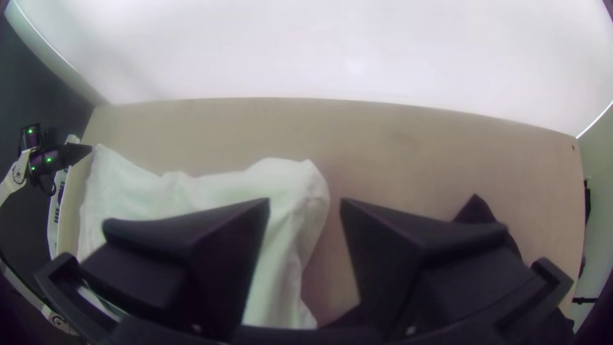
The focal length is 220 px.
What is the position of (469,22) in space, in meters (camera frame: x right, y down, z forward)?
(0.204, -0.157, 0.185)

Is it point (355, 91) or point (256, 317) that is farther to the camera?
point (355, 91)

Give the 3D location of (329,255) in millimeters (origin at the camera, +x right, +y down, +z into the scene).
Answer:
(20, 97, 178)

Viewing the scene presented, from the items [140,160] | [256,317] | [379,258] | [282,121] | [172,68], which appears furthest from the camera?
[172,68]

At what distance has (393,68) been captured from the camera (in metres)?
0.303

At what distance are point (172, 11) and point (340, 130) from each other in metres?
0.352

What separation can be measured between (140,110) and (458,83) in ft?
1.935

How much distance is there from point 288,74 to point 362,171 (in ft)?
0.811

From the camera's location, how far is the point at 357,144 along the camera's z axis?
0.706 ft

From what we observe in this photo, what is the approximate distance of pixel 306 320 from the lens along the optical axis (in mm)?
146

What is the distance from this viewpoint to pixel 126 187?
275 millimetres

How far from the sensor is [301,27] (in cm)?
28.3

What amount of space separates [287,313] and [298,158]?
15.1cm

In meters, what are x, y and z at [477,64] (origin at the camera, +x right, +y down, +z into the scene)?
(0.254, -0.122, 0.235)

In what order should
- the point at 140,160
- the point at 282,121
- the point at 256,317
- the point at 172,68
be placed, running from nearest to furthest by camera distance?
1. the point at 256,317
2. the point at 282,121
3. the point at 140,160
4. the point at 172,68

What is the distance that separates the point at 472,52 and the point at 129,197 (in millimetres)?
568

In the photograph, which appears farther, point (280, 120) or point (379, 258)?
point (280, 120)

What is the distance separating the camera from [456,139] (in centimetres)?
18.9

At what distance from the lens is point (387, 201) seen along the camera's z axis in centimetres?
18.5

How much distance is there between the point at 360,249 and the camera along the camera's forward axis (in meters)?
0.079

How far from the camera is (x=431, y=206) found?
17.2 cm

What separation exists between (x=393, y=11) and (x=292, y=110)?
0.589ft

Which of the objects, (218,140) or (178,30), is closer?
(218,140)
